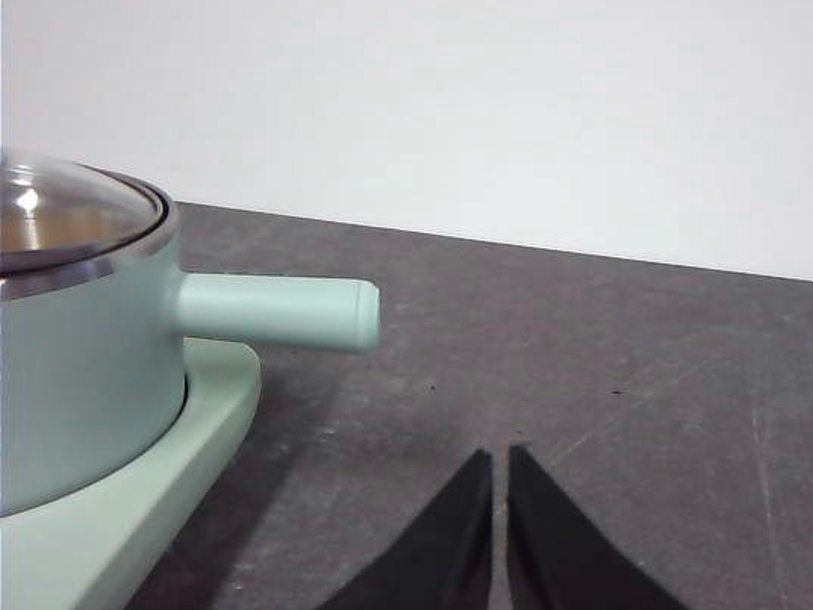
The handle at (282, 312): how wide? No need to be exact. 3 cm
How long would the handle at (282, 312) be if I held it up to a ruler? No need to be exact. 8 cm
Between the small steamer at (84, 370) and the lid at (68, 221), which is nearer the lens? the small steamer
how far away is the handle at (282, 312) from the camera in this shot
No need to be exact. 27 cm
